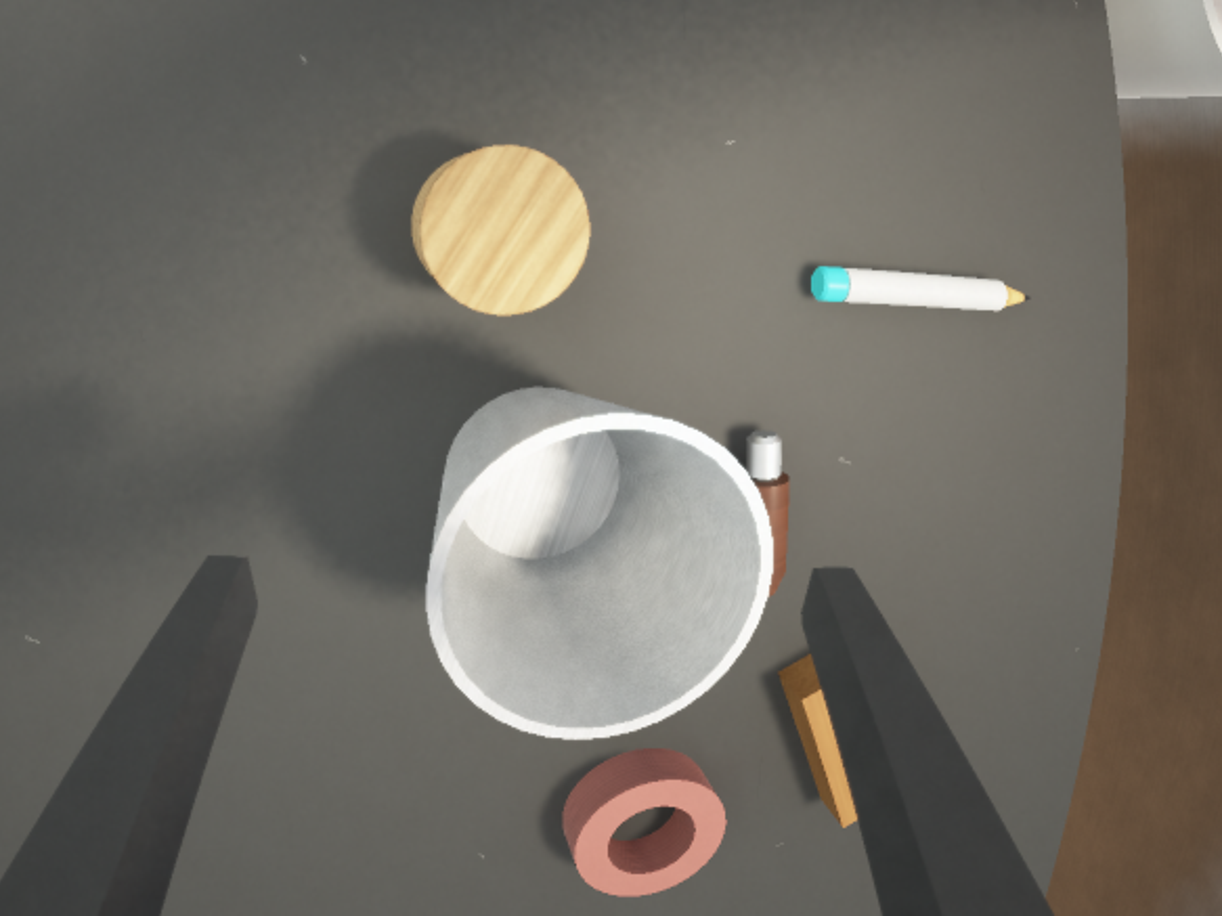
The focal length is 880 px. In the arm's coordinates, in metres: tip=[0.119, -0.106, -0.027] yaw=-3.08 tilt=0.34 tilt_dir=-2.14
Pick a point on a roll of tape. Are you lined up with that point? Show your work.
Roll of tape: at (627, 795)
Where the gripper would land: (472, 462)
Error right in the image ≈ 0.052 m
Error up in the image ≈ -0.123 m
Image right, in the arm's axes = (cos(yaw), sin(yaw)) = (cos(-3.08), sin(-3.08)) = (-0.998, -0.062)
Image up, in the arm's axes = (-sin(yaw), cos(yaw)) = (0.062, -0.998)
Move = error right × image right + error up × image up = 0.052 × (-0.998, -0.062) + (-0.123) × (0.062, -0.998) = (-0.060, 0.120) m
Target = tip + move = (0.119, -0.106) + (-0.060, 0.120) = (0.059, 0.014) m
Length of the move = √((-0.060)² + 0.120²) = 0.134 m
Lined up (within 0.02 m)? 0.134 ≥ 0.02, so no
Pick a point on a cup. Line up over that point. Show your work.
Cup: at (592, 564)
Where the gripper would land: (472, 462)
Error right in the image ≈ 0.038 m
Error up in the image ≈ -0.038 m
Image right, in the arm's axes = (cos(yaw), sin(yaw)) = (cos(-3.08), sin(-3.08)) = (-0.998, -0.062)
Image up, in the arm's axes = (-sin(yaw), cos(yaw)) = (0.062, -0.998)
Move = error right × image right + error up × image up = 0.038 × (-0.998, -0.062) + (-0.038) × (0.062, -0.998) = (-0.040, 0.036) m
Target = tip + move = (0.119, -0.106) + (-0.040, 0.036) = (0.079, -0.070) m
Length of the move = √((-0.040)² + 0.036²) = 0.054 m
Lined up before the move (within 0.02 m)? 0.054 ≥ 0.02, so no
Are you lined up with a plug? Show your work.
Plug: at (772, 493)
Where the gripper would land: (472, 462)
Error right in the image ≈ 0.092 m
Error up in the image ≈ -0.021 m
Image right, in the arm's axes = (cos(yaw), sin(yaw)) = (cos(-3.08), sin(-3.08)) = (-0.998, -0.062)
Image up, in the arm's axes = (-sin(yaw), cos(yaw)) = (0.062, -0.998)
Move = error right × image right + error up × image up = 0.092 × (-0.998, -0.062) + (-0.021) × (0.062, -0.998) = (-0.093, 0.015) m
Target = tip + move = (0.119, -0.106) + (-0.093, 0.015) = (0.026, -0.091) m
Length of the move = √((-0.093)² + 0.015²) = 0.094 m
Lined up (within 0.02 m)? 0.094 ≥ 0.02, so no
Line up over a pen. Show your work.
Pen: at (910, 290)
Where the gripper would land: (472, 462)
Error right in the image ≈ 0.139 m
Error up in the image ≈ 0.041 m
Image right, in the arm's axes = (cos(yaw), sin(yaw)) = (cos(-3.08), sin(-3.08)) = (-0.998, -0.062)
Image up, in the arm's axes = (-sin(yaw), cos(yaw)) = (0.062, -0.998)
Move = error right × image right + error up × image up = 0.139 × (-0.998, -0.062) + 0.041 × (0.062, -0.998) = (-0.136, -0.050) m
Target = tip + move = (0.119, -0.106) + (-0.136, -0.050) = (-0.017, -0.156) m
Length of the move = √((-0.136)² + (-0.050)²) = 0.145 m
Lined up before the move (within 0.02 m)? 0.145 ≥ 0.02, so no
